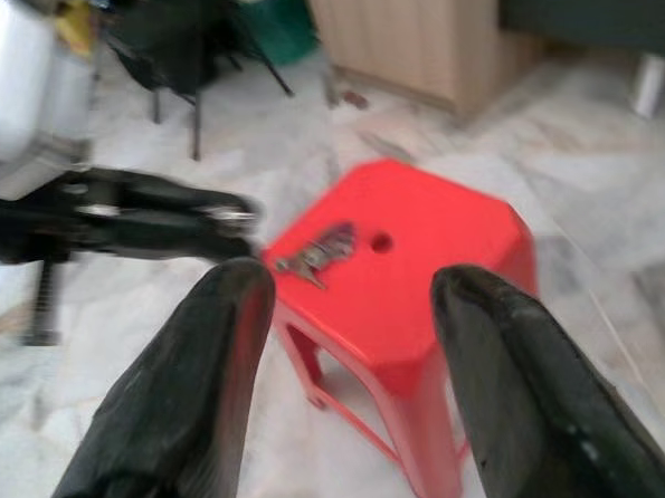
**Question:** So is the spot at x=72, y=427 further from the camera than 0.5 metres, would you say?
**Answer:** Yes

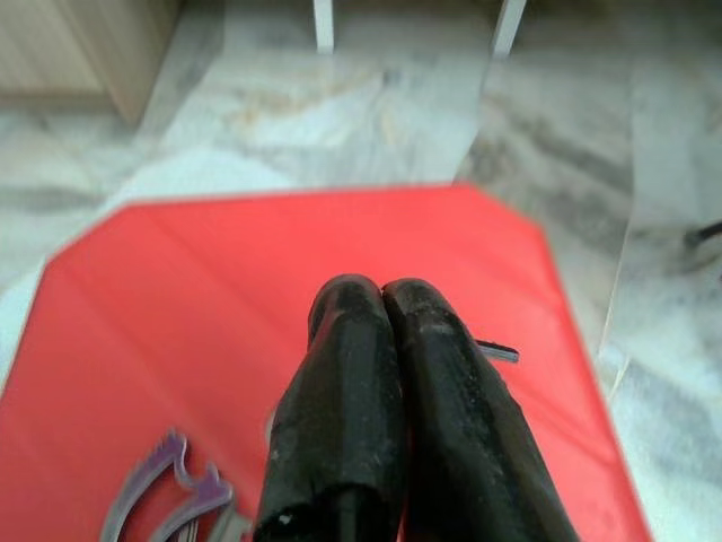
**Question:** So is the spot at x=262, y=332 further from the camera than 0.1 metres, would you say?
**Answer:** Yes

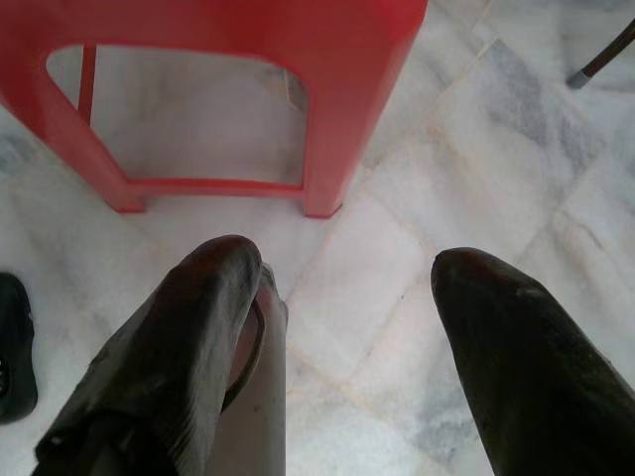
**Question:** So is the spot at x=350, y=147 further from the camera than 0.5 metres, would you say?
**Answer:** No

